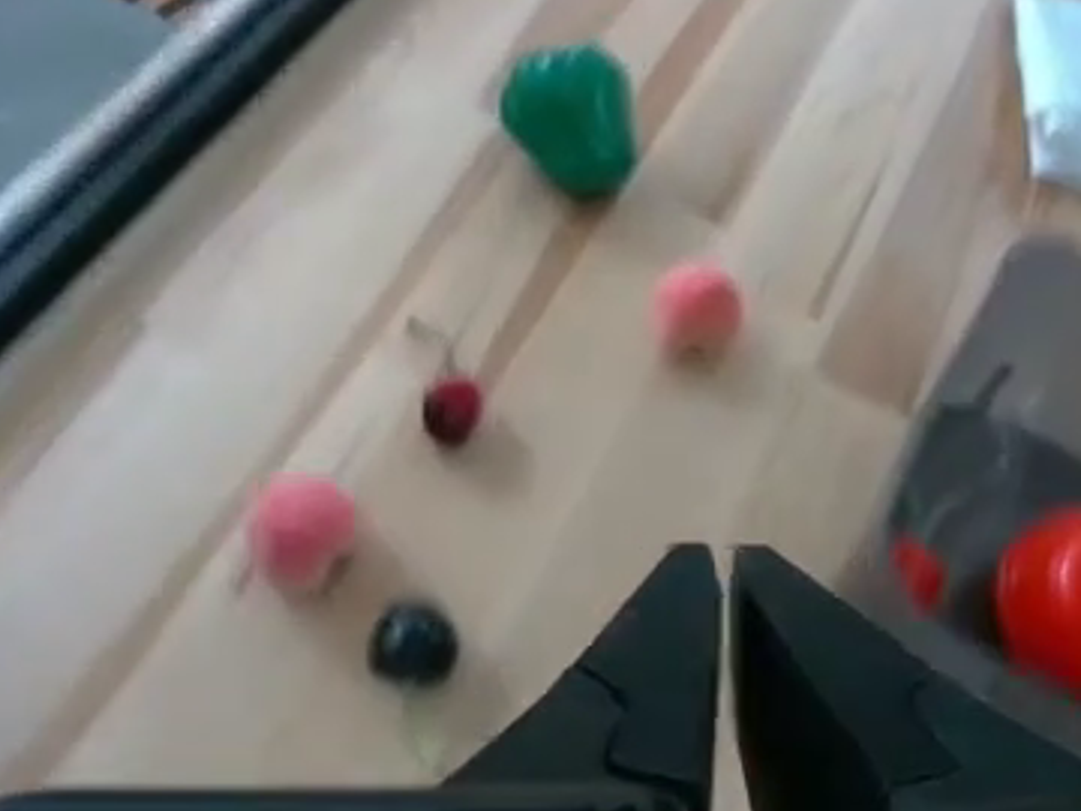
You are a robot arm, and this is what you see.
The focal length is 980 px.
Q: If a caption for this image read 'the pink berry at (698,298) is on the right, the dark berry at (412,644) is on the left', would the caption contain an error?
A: No
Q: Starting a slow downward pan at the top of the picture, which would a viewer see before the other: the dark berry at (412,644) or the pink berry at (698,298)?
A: The pink berry
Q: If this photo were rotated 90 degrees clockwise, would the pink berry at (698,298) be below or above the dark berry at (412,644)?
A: Below
